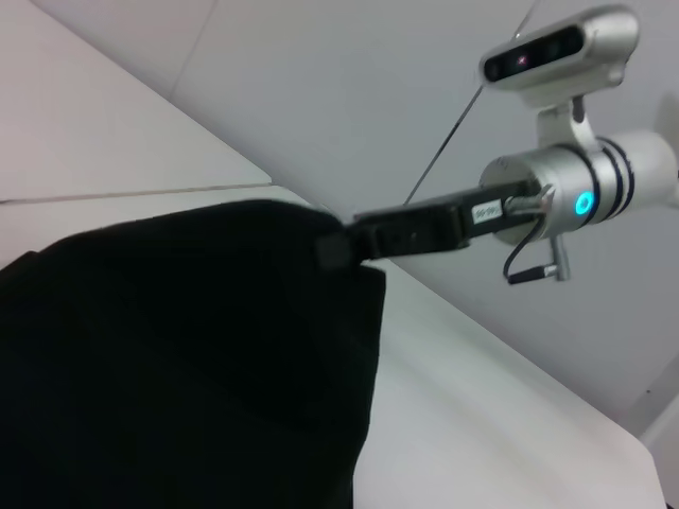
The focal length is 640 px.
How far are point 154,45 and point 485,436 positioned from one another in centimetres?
69.8

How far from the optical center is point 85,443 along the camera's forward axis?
29.8 cm

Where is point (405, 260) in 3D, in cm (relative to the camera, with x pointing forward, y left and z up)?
(85.8, -9.7, -0.3)

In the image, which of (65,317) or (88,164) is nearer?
(65,317)

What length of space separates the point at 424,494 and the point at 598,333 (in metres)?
0.46

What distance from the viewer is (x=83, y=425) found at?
0.31m

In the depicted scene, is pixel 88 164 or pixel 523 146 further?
pixel 523 146

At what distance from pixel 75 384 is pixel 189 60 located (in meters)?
0.68

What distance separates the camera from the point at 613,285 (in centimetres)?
78.7

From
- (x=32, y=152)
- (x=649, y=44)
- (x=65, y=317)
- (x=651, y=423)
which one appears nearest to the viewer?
(x=65, y=317)

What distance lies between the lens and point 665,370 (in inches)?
31.04

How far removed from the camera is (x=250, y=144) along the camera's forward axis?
90.5cm

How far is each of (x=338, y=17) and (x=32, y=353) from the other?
64.0 cm

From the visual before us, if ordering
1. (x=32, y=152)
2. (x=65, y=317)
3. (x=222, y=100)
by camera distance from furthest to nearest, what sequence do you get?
(x=222, y=100)
(x=32, y=152)
(x=65, y=317)

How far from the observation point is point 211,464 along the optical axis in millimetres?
323

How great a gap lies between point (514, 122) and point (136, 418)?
616 mm

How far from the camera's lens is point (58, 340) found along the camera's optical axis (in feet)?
1.12

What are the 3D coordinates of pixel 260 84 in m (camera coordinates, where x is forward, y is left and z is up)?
(0.884, 0.098, 0.237)

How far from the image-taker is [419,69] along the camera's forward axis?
815mm

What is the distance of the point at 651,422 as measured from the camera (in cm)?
172.1

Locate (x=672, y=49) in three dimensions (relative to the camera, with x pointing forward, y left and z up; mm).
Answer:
(724, -377, 232)

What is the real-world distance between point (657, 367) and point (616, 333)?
0.06 m
